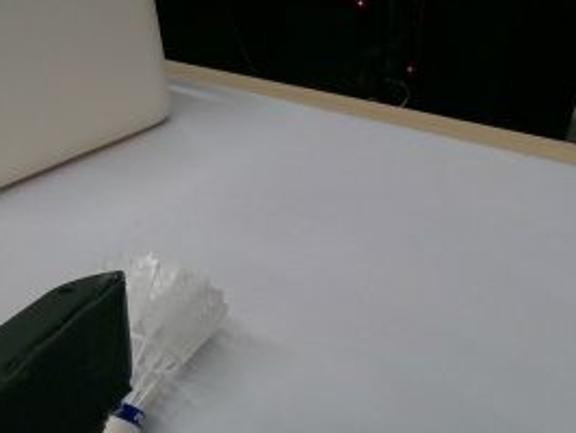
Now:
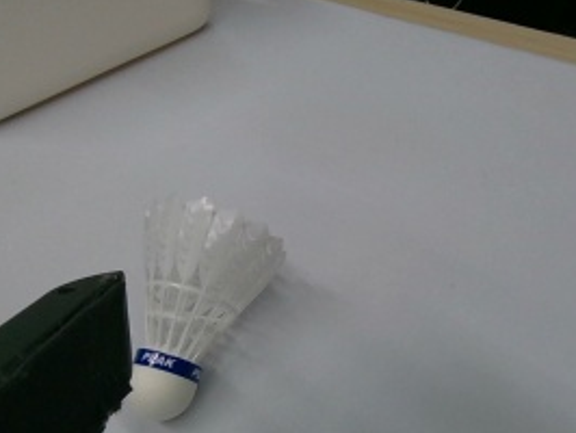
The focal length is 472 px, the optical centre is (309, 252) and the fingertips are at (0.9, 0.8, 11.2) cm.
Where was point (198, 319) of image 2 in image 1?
[141, 365]
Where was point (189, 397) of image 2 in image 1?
out of view
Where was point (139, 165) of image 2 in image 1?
[95, 238]
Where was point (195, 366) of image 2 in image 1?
[139, 411]
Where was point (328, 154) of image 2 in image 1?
[272, 224]
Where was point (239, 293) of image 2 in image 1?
[181, 340]
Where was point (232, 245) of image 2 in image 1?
[175, 296]
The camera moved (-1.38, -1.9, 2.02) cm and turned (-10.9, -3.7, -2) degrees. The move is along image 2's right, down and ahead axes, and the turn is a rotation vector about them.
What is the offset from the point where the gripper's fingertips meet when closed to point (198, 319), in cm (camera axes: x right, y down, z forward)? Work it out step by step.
In image 1: (141, 365)
Lens distortion: small
Corrected for the turn = (141, 365) rotated by (10.9, 3.7, 2) degrees = (176, 267)
Parallax in y = 267 - 319 = -52 px
Pixels from centre = 267 - 252 = 15 px
Depth = (focal length * move down - pixels from centre * move ahead) / parallax = (472 * (-1.9) - 15 * 2.02) / (-52) = (-896.8 - 30.3) / (-52) = -927.1 / (-52) = 17.8 cm
Right of the camera = (x - centre x) * depth / focal length = (198 - 309) * 17.8 / 472 = -4.2 cm
Down from the camera = (y - centre y) * depth / focal length = (319 - 252) * 17.8 / 472 = 2.5 cm
Offset = (right, down, depth) - fingertips = (-4.2, 2.5, 17.8) - (0.9, 0.8, 11.2) = (-5.1, 1.7, 6.6) cm
Between the fingers? no
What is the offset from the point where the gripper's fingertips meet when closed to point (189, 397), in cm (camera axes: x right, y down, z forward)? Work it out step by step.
In image 1: out of view, so can't triangulate
Depth by eye: about 17.9 cm
Right of the camera = (x - centre x) * depth / focal length = (189 - 309) * 17.9 / 472 = -4.6 cm
Down from the camera = (y - centre y) * depth / focal length = (397 - 252) * 17.9 / 472 = 5.5 cm
Offset = (right, down, depth) - fingertips = (-4.6, 5.5, 17.9) - (0.9, 0.8, 11.2) = (-5.5, 4.7, 6.7) cm
Between the fingers? no
